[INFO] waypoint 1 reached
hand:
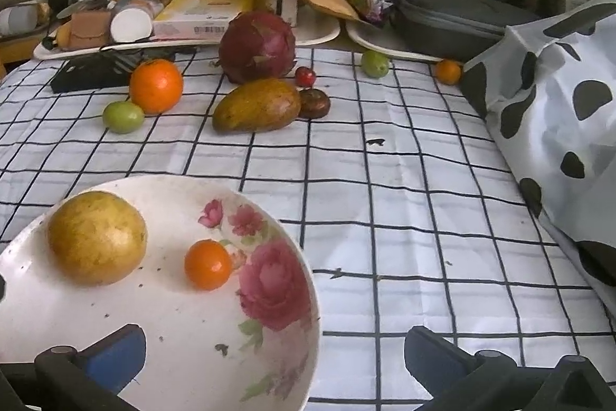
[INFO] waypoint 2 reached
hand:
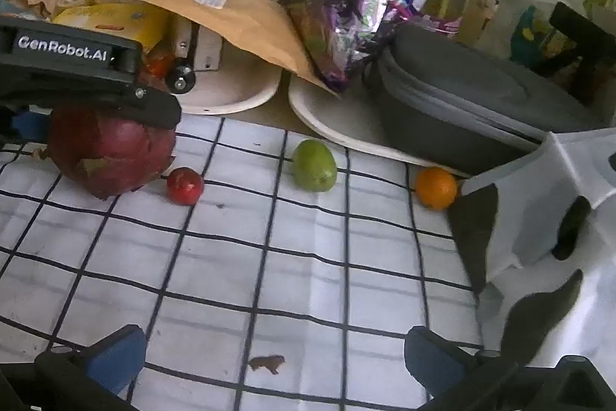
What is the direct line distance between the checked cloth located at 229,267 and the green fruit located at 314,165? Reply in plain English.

Approximately 8.3cm.

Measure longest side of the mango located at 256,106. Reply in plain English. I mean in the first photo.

6.8cm, roughly.

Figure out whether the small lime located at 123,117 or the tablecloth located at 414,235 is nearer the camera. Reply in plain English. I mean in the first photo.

Looks like the tablecloth.

